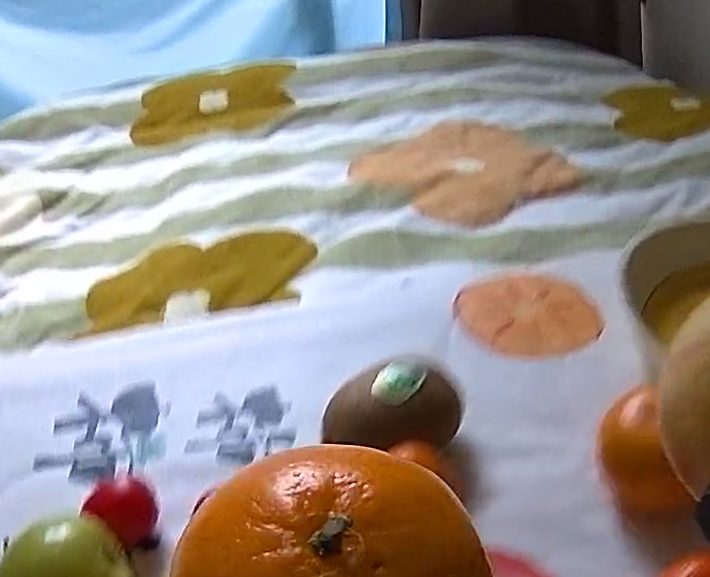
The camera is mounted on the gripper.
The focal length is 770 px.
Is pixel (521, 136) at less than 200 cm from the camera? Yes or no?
Yes
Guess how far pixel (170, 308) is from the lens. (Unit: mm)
Approx. 777 mm
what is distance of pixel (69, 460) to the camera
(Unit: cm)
Approx. 35.2 cm
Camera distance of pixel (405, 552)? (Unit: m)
Approx. 0.110 m
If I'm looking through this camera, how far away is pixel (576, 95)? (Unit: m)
Approx. 1.180 m
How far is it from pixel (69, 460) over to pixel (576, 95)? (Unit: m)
Approx. 1.044 m
